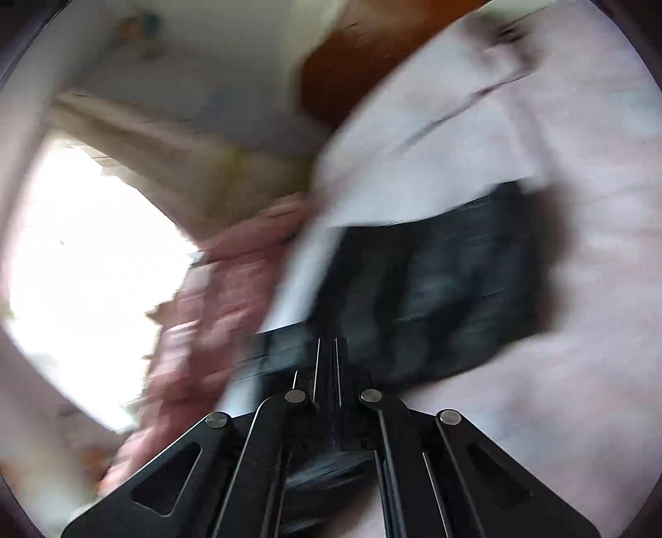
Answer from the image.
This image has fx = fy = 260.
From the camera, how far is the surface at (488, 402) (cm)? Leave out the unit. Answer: 9.5
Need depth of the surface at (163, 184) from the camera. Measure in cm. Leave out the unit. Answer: 90.7
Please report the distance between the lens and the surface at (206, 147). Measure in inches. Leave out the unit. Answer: 35.8
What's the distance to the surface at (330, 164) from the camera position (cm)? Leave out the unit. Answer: 64.8
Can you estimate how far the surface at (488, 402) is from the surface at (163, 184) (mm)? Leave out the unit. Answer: 1252
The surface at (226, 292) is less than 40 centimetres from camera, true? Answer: No.
